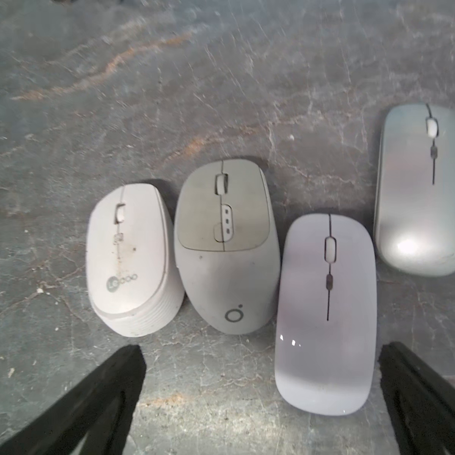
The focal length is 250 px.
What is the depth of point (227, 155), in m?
0.202
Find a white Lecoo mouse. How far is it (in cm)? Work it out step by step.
Pixel: (134, 280)
Opposite edges: (117, 188), (144, 335)
Size in pixels = √((144 - 117)² + (335 - 188)²) = 149 px
True size ≈ 9.7 cm
Depth = focal length × true size / size in pixels = 250 × 9.7 / 149 = 16.3 cm
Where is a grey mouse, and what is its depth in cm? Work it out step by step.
Pixel: (427, 165)
Opposite edges: (420, 274), (434, 105)
Size in pixels = √((434 - 420)² + (274 - 105)²) = 170 px
True size ≈ 10.7 cm
Depth = focal length × true size / size in pixels = 250 × 10.7 / 170 = 15.7 cm
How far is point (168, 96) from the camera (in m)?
0.220
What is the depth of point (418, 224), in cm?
15.6
